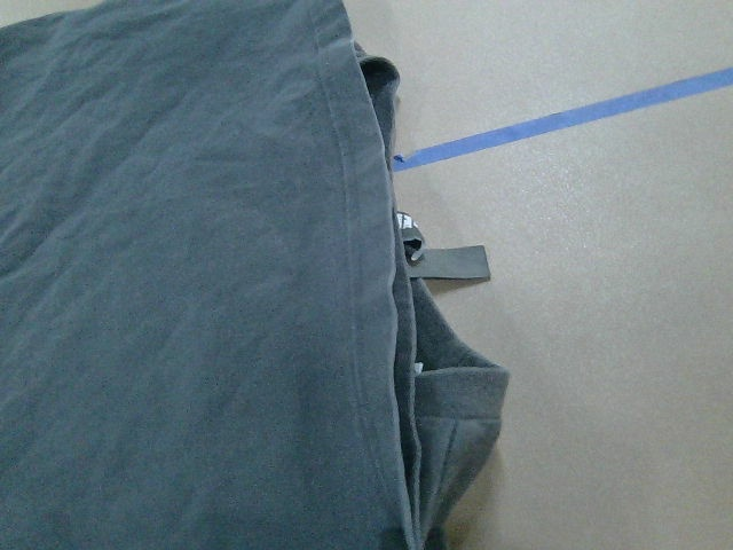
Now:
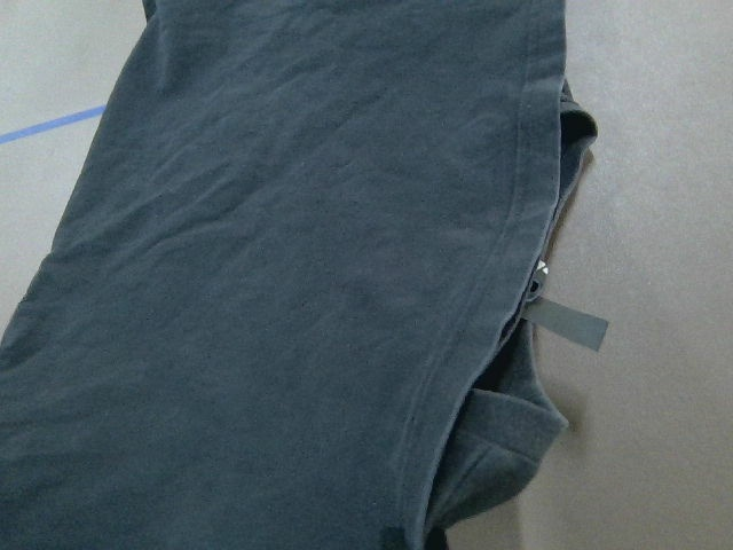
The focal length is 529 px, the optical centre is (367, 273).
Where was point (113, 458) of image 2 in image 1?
out of view
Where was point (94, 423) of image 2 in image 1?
out of view
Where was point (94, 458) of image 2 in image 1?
out of view
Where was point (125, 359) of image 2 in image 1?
out of view
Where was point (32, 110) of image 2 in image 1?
out of view
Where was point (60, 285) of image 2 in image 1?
out of view
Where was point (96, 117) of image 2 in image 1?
out of view
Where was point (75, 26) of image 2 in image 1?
out of view
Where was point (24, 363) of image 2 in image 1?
out of view
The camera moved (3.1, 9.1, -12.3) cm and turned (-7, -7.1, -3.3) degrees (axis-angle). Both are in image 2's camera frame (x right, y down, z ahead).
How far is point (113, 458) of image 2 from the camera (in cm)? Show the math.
Same point in image 1: out of view, so can't triangulate
Estimated depth ≈ 27.5 cm
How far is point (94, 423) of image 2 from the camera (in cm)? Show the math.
Same point in image 1: out of view, so can't triangulate
Estimated depth ≈ 28.7 cm
